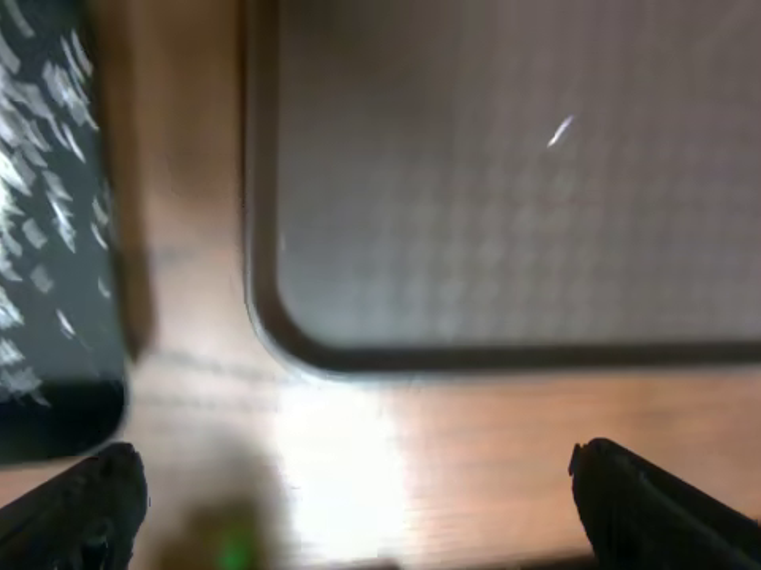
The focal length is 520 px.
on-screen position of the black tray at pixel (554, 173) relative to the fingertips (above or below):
Above.
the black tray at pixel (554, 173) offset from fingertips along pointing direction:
18.0 centimetres.
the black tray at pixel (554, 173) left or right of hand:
Right.
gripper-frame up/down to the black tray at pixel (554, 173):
Up 1.1 centimetres.
